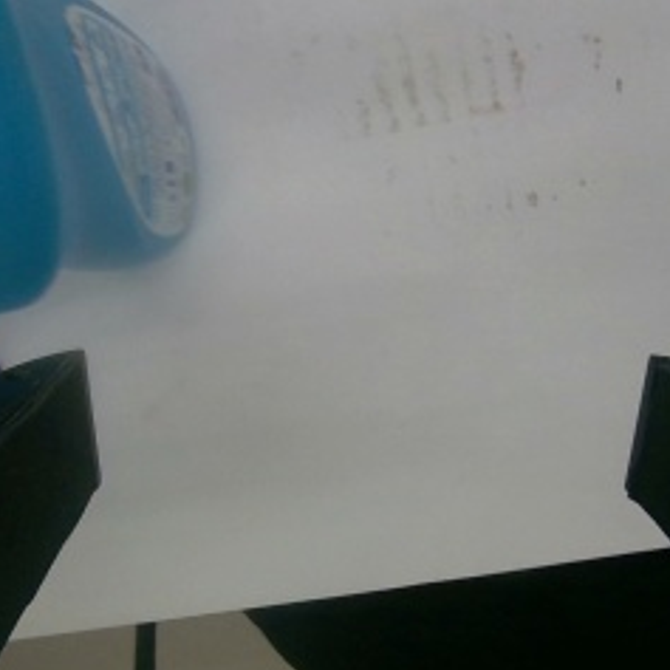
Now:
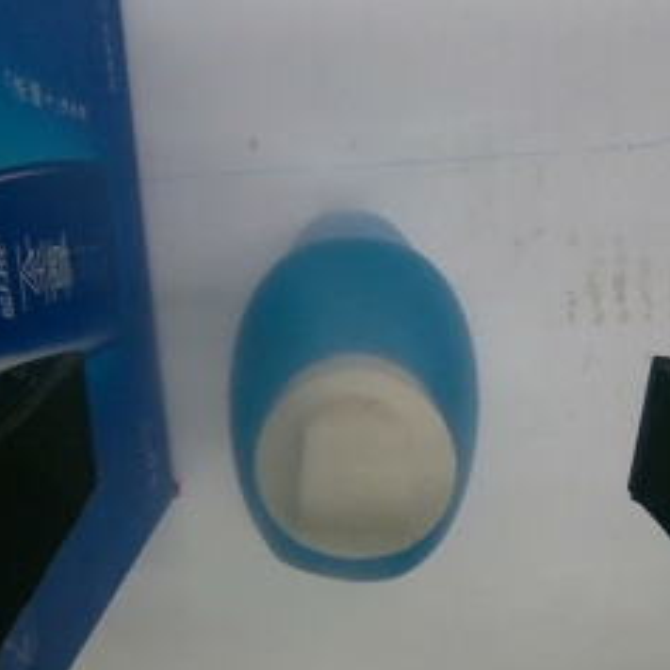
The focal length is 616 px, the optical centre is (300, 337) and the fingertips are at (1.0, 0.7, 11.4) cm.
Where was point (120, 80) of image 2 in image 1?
out of view
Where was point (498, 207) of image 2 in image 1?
[270, 19]
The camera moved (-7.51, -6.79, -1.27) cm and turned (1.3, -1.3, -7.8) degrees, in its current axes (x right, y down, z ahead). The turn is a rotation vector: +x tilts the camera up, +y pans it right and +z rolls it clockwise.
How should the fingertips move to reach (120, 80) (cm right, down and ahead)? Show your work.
Match in image 1: out of view, so can't triangulate
Depth ≈ 23.9 cm
Right of the camera = (x - centre x) × depth / focal length = (120 - 300) × 23.9 / 616 = -7.0 cm
Down from the camera = (y - centre y) × depth / focal length = (80 - 337) × 23.9 / 616 = -10.0 cm
From the fingertips = (right, down, depth) - fingertips = (-7.0, -10.0, 23.9) - (1.0, 0.7, 11.4) = (-8.0, -10.7, 12.5) cm
Would closing now pinch that exact spot? no
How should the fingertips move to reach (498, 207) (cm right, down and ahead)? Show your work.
Match in image 1: (270, 19)
Lens distortion: small
Corrected for the turn = (270, 19) rotated by (-1.3, 1.3, 7.8) degrees = (326, 36)
Shift in x = 326 - 498 = -172 px
Pixels from centre = 326 - 300 = 26 px
Depth = (focal length × move right - pixels from centre × move ahead) / shift = (616 × (-7.51) - 26 × (-1.27)) / (-172) = (-4626.16 - (-33.02)) / (-172) = -4593.14 / (-172) = 26.7 cm
Right of the camera = (x - centre x) × depth / focal length = (498 - 300) × 26.7 / 616 = 8.6 cm
Down from the camera = (y - centre y) × depth / focal length = (207 - 337) × 26.7 / 616 = -5.6 cm
From the fingertips = (right, down, depth) - fingertips = (8.6, -5.6, 26.7) - (1.0, 0.7, 11.4) = (7.6, -6.3, 15.3) cm
Would closing now pinch that exact spot? no
